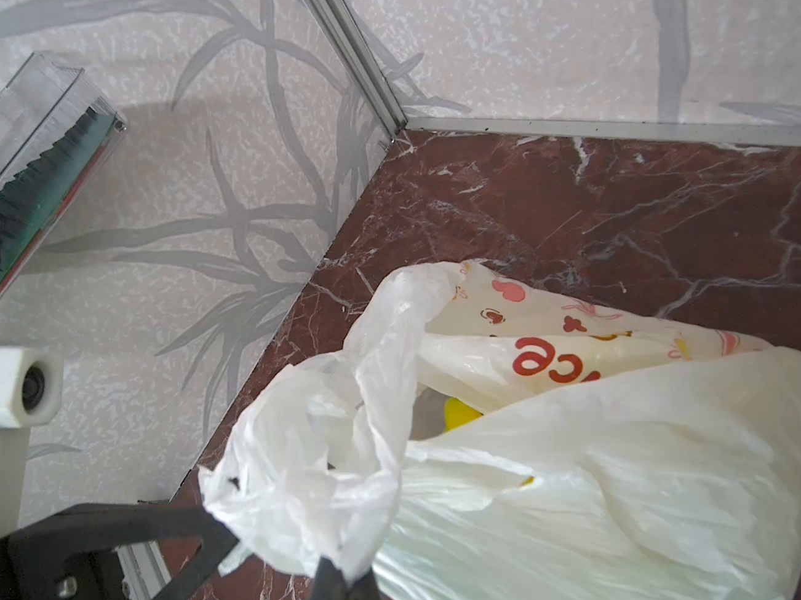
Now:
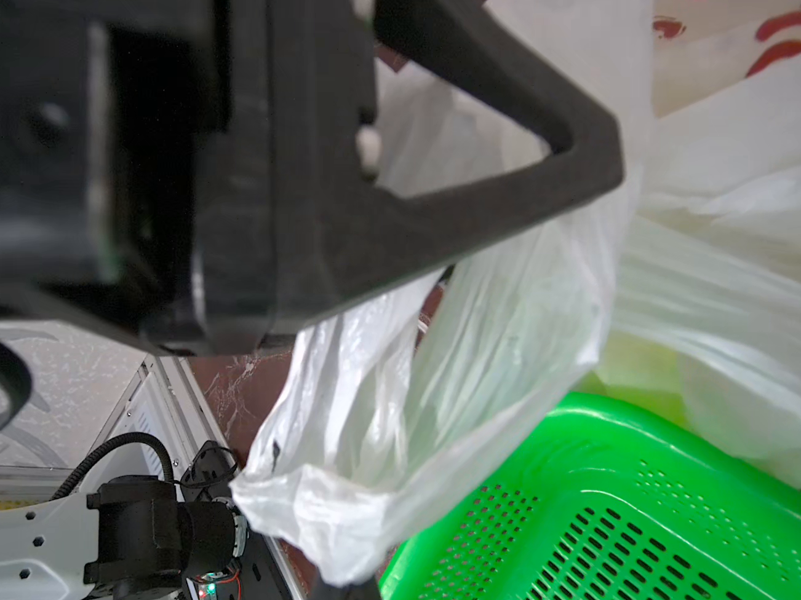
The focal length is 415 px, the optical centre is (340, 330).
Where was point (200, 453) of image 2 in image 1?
out of view
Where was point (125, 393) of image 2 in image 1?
hidden
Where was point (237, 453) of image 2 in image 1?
out of view
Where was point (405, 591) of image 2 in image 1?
out of view
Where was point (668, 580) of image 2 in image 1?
out of view
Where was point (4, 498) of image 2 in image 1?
out of view
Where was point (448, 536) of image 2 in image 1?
out of view
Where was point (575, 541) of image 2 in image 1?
out of view
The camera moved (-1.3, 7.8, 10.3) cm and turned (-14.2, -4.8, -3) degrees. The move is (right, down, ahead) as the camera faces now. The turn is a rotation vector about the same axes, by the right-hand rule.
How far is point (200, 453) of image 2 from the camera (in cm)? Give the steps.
Match in image 1: out of view, so can't triangulate
Estimated depth ≈ 48.7 cm
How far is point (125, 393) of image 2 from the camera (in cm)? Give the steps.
Match in image 1: hidden, so can't triangulate
Estimated depth ≈ 65.6 cm
